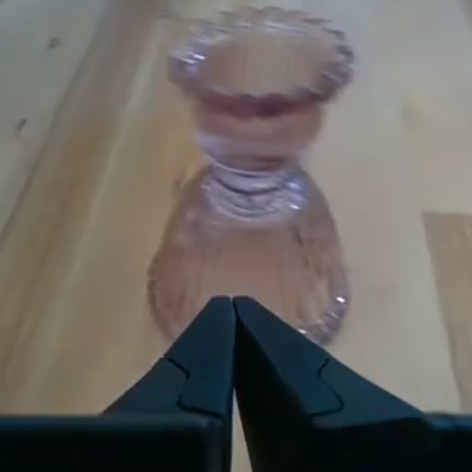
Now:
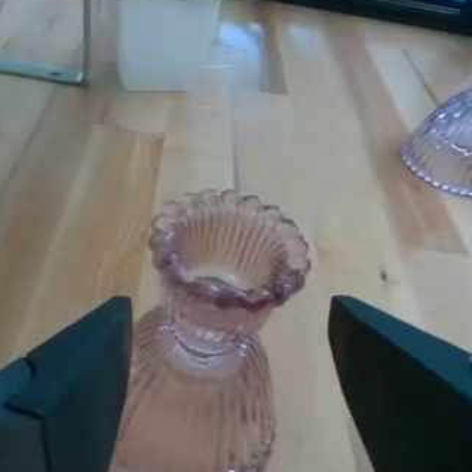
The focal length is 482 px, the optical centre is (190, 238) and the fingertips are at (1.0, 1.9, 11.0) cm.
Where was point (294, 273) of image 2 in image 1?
[339, 67]
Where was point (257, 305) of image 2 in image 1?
[304, 102]
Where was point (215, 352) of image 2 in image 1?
[268, 186]
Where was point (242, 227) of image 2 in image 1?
[283, 43]
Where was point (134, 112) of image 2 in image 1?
[195, 1]
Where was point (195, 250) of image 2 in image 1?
[232, 73]
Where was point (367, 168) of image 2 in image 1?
[467, 24]
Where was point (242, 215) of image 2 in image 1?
[283, 31]
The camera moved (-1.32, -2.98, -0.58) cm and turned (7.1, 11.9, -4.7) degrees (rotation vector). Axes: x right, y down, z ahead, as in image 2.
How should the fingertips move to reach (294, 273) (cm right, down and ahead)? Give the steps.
Same point in image 1: (339, 67)
Lens distortion: small
With the camera's turn undone = (339, 67) rotated by (-7.1, -11.9, 4.7) degrees = (241, 145)
Parallax in y = 145 - 273 = -128 px
Pixels from centre = 145 - 238 = -93 px
Depth = (focal length * move down - pixels from centre * move ahead) / parallax = (482 * (-2.98) - (-93) * (-0.58)) / (-128) = (-1436.36 - 53.94) / (-128) = -1490.3 / (-128) = 11.6 cm
Right of the camera = (x - centre x) * depth / focal length = (294 - 190) * 11.6 / 482 = 2.5 cm
Down from the camera = (y - centre y) * depth / focal length = (273 - 238) * 11.6 / 482 = 0.8 cm
From the fingertips = (right, down, depth) - fingertips = (2.5, 0.8, 11.6) - (1.0, 1.9, 11.0) = (1.5, -1.1, 0.6) cm
Between the fingers? maybe
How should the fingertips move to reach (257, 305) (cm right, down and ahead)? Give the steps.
Same point in image 1: (304, 102)
Lens distortion: small
With the camera's turn undone = (304, 102) rotated by (-7.1, -11.9, 4.7) degrees = (208, 173)
Parallax in y = 173 - 305 = -132 px
Pixels from centre = 173 - 238 = -65 px
Depth = (focal length * move down - pixels from centre * move ahead) / parallax = (482 * (-2.98) - (-65) * (-0.58)) / (-132) = (-1436.36 - 37.7) / (-132) = -1474.06 / (-132) = 11.2 cm
Right of the camera = (x - centre x) * depth / focal length = (257 - 190) * 11.2 / 482 = 1.6 cm
Down from the camera = (y - centre y) * depth / focal length = (305 - 238) * 11.2 / 482 = 1.6 cm
From the fingertips = (right, down, depth) - fingertips = (1.6, 1.6, 11.2) - (1.0, 1.9, 11.0) = (0.6, -0.3, 0.2) cm
Between the fingers? yes
